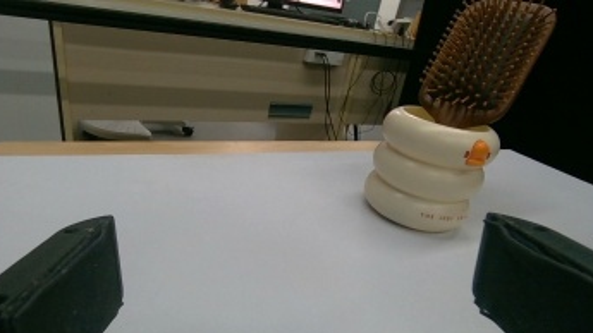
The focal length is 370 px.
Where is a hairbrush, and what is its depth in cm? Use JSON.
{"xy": [497, 35], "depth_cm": 32.9}
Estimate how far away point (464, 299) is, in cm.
27.1
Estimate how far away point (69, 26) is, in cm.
117.1
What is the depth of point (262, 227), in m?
0.318
